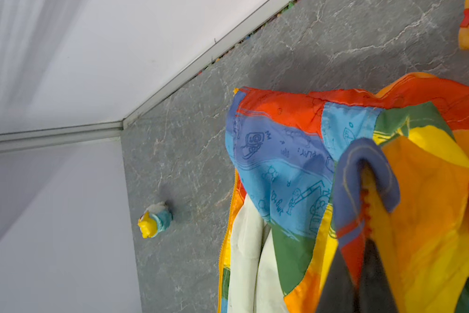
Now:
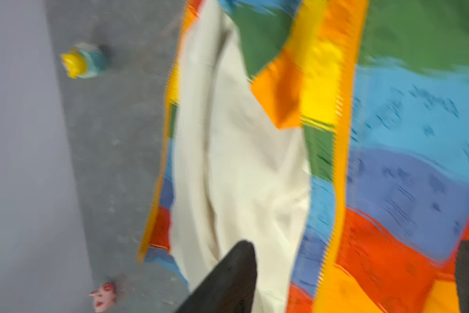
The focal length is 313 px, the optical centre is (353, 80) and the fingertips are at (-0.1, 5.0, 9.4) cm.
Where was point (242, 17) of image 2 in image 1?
[276, 235]
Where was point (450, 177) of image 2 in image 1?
out of view
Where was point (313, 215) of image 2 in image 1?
out of view
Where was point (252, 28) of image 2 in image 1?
[283, 249]
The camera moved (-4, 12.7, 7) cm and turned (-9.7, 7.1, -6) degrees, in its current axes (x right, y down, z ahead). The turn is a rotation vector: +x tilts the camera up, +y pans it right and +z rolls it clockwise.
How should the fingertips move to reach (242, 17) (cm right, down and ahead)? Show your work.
Match in image 1: (276, 235)
Lens distortion: small, but non-square pixels can throw off triangulation
Depth by eye ≈ 24.2 cm
Right of the camera ≈ -8.6 cm
Down from the camera ≈ -4.5 cm
Offset = (right, down, depth) − fingertips = (-8.6, -4.5, 24.2) − (-0.1, 5.0, 9.4) = (-8.5, -9.5, 14.8) cm
Between the fingers? no
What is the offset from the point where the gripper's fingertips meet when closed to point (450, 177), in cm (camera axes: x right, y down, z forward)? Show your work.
Match in image 1: out of view, so can't triangulate
Depth by eye ≈ 18.0 cm
Right of the camera ≈ 5.6 cm
Down from the camera ≈ 5.2 cm
Offset = (right, down, depth) − fingertips = (5.6, 5.2, 18.0) − (-0.1, 5.0, 9.4) = (5.7, 0.2, 8.6) cm
Between the fingers? no
